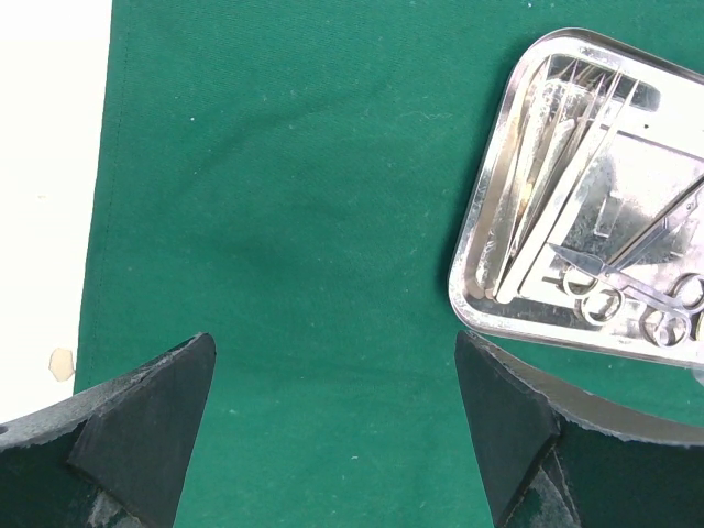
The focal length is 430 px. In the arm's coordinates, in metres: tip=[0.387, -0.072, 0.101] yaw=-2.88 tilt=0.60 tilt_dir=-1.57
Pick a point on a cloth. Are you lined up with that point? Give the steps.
Cloth: pixel (292, 145)
Where the gripper would land if lowered vertically: (314, 272)
Error right in the image ≈ -0.010 m
Error up in the image ≈ 0.065 m
Image right, in the arm's axes = (cos(yaw), sin(yaw)) = (cos(-2.88), sin(-2.88)) = (-0.966, -0.259)
Image up, in the arm's axes = (-sin(yaw), cos(yaw)) = (0.259, -0.966)
Move = error right × image right + error up × image up = -0.010 × (-0.966, -0.259) + 0.065 × (0.259, -0.966) = (0.026, -0.060) m
New position = tip + move = (0.387, -0.072) + (0.026, -0.060) = (0.413, -0.132) m
Distance to move = √(0.026² + (-0.060)²) = 0.065 m
Lined up (within 0.02 m)? 0.065 ≥ 0.02, so no
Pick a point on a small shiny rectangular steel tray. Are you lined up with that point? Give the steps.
Small shiny rectangular steel tray: pixel (653, 158)
Where the gripper would land if lowered vertically: (314, 272)
Error right in the image ≈ 0.199 m
Error up in the image ≈ 0.060 m
Image right, in the arm's axes = (cos(yaw), sin(yaw)) = (cos(-2.88), sin(-2.88)) = (-0.966, -0.259)
Image up, in the arm's axes = (-sin(yaw), cos(yaw)) = (0.259, -0.966)
Move = error right × image right + error up × image up = 0.199 × (-0.966, -0.259) + 0.060 × (0.259, -0.966) = (-0.177, -0.110) m
New position = tip + move = (0.387, -0.072) + (-0.177, -0.110) = (0.210, -0.182) m
Distance to move = √((-0.177)² + (-0.110)²) = 0.208 m
Lined up (within 0.02 m)? 0.208 ≥ 0.02, so no
